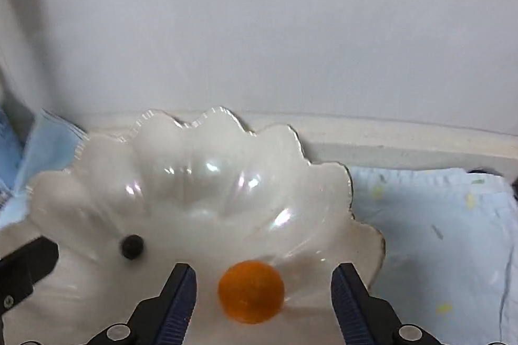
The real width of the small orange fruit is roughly 1.8 inches.
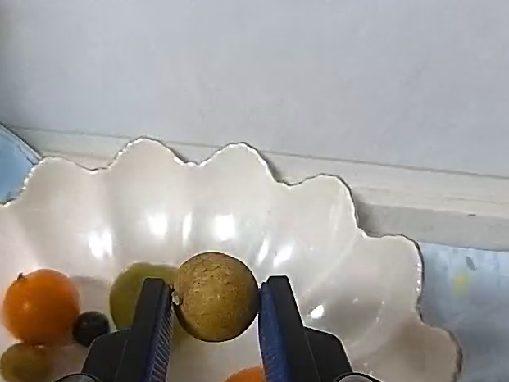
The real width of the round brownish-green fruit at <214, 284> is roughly 0.8 inches.
